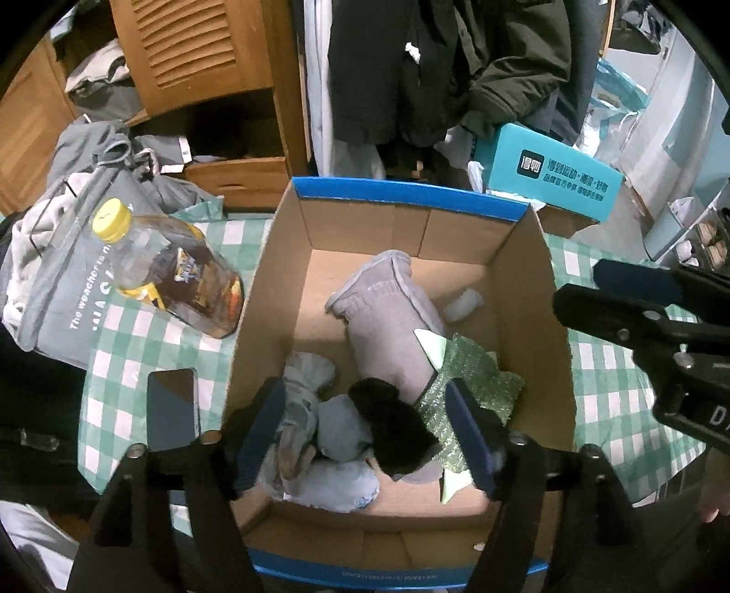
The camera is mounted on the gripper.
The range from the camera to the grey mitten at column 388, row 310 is 24 cm.
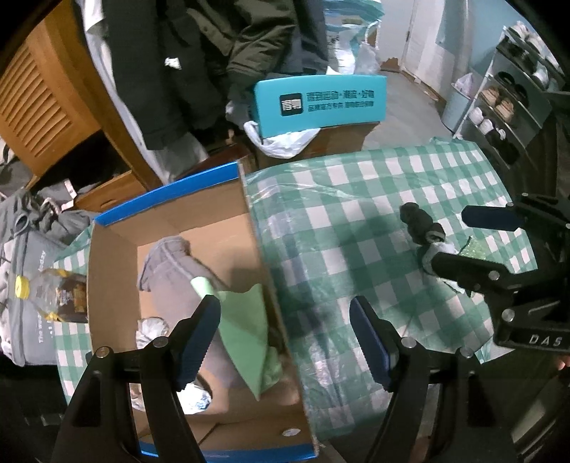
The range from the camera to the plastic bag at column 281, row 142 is 47 cm.
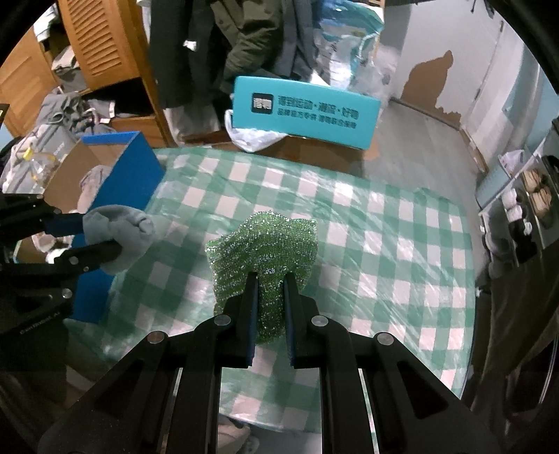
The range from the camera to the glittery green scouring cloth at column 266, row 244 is 13 cm.
